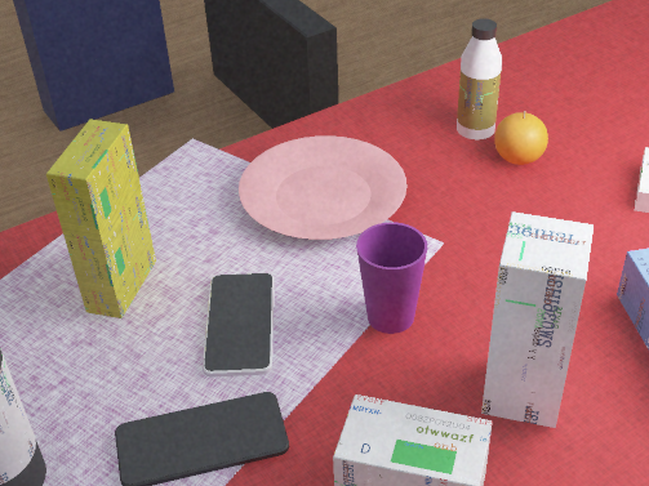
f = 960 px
Which lies at the greater depth: the phone located at (239, 325) or the box located at (536, 317)?
1. the box
2. the phone
-> 2. the phone
Which lies at the greater depth: the surface at (590, 395) or the surface at (387, 40)?
1. the surface at (387, 40)
2. the surface at (590, 395)
-> 1. the surface at (387, 40)
Which lies at the greater depth: the surface at (440, 187) or the surface at (75, 212)?
1. the surface at (75, 212)
2. the surface at (440, 187)
-> 2. the surface at (440, 187)
Which lies at the greater depth: the surface at (398, 281) or the surface at (299, 50)?
1. the surface at (299, 50)
2. the surface at (398, 281)
-> 1. the surface at (299, 50)
Tell me the distance from the viewpoint to the surface at (150, 408).
1. 22.7 centimeters
2. 92.3 centimeters
3. 45.8 centimeters
-> 2. 92.3 centimeters
In three-dimensional space, how far apart are the surface at (398, 281) and the box located at (536, 317)?
1. 7.5 centimeters
2. 36.2 centimeters
3. 79.7 centimeters
4. 16.5 centimeters
-> 4. 16.5 centimeters
